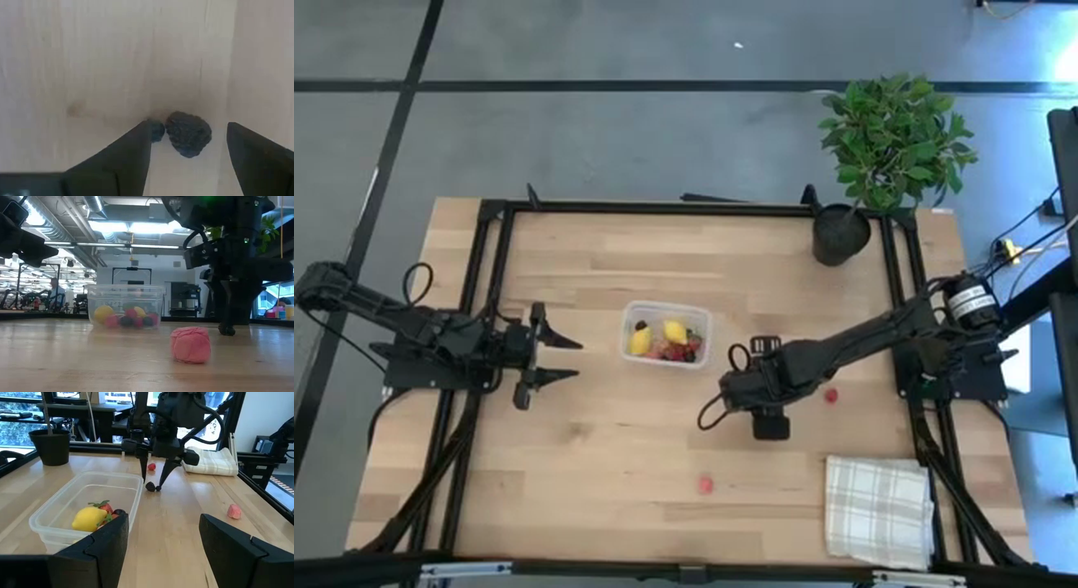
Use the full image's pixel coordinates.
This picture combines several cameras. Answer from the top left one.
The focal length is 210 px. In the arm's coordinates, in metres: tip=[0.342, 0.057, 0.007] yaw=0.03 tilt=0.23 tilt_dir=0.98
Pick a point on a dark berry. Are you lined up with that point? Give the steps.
Dark berry: pixel (188, 133)
Where the gripper would land: (187, 129)
Error right in the image ≈ 0.001 m
Error up in the image ≈ -0.002 m
Image right, in the arm's axes = (cos(yaw), sin(yaw)) = (cos(0.03), sin(0.03)) = (1.000, 0.030)
Image up, in the arm's axes = (-sin(yaw), cos(yaw)) = (-0.030, 1.000)
Move = error right * image right + error up * image up = 0.001 * (1.000, 0.030) + (-0.002) * (-0.030, 1.000) = (0.001, -0.002) m
New position = tip + move = (0.342, 0.057) + (0.001, -0.002) = (0.343, 0.055) m
Distance to move = sqrt(0.001^2 + (-0.002)^2) = 0.002 m
Lined up (within 0.02 m)? 0.002 < 0.02, so yes
